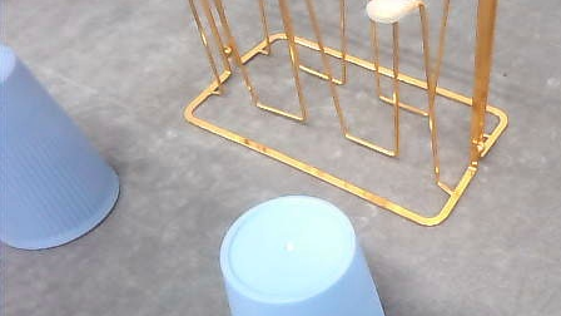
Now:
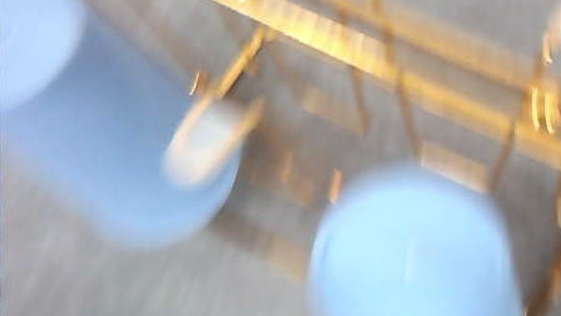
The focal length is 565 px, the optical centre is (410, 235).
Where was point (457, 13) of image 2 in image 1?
[408, 37]
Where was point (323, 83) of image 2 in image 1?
[315, 66]
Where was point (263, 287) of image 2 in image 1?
[258, 173]
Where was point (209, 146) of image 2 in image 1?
out of view
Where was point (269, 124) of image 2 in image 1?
[274, 86]
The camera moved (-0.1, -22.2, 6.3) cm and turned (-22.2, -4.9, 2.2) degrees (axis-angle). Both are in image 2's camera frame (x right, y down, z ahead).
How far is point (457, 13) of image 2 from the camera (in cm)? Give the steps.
Same point in image 1: (408, 37)
Lens distortion: small
Without the rotation = (408, 37) rotated by (22.2, 4.9, -2.2) degrees = (448, -267)
Shift in y = -267 - 13 = -280 px
Pixels from centre = -267 - 235 = -502 px
Depth = (focal length * move down - pixels from centre * move ahead) / shift = (565 * (-22.2) - (-502) * 6.3) / (-280) = (-12543 - (-3162.6)) / (-280) = -9380.4 / (-280) = 33.5 cm
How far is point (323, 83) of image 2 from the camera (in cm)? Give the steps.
Same point in image 1: (315, 66)
Lens distortion: small
Without the rotation = (315, 66) rotated by (22.2, 4.9, -2.2) degrees = (336, -211)
Shift in y = -211 - 83 = -294 px
Pixels from centre = -211 - 235 = -446 px
Depth = (focal length * move down - pixels from centre * move ahead) / shift = (565 * (-22.2) - (-446) * 6.3) / (-294) = (-12543 - (-2809.8)) / (-294) = -9733.2 / (-294) = 33.1 cm
